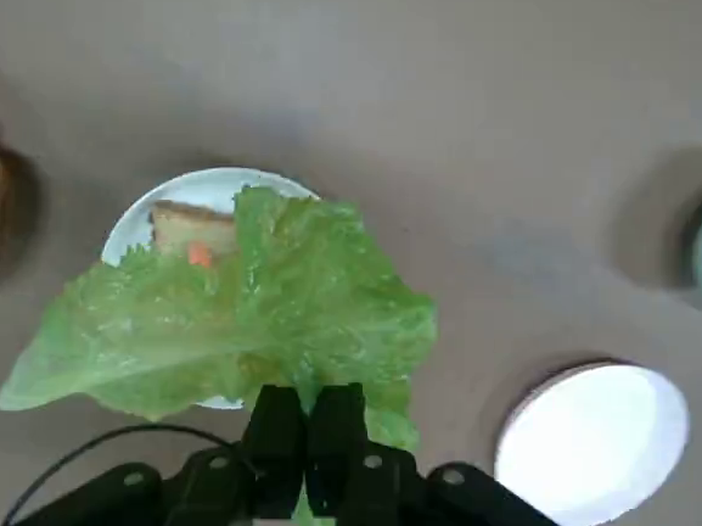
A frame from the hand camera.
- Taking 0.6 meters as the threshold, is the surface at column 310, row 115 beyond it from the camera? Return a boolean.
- false
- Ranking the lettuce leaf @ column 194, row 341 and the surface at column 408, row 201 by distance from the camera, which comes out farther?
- the surface at column 408, row 201
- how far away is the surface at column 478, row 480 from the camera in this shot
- 0.097 meters
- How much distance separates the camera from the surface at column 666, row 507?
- 0.500 meters
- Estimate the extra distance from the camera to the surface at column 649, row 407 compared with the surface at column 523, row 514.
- 0.355 meters
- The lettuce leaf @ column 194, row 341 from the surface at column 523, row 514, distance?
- 0.100 meters
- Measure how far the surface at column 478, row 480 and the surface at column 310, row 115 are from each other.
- 0.271 meters
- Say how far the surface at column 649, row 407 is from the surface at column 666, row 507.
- 0.146 meters
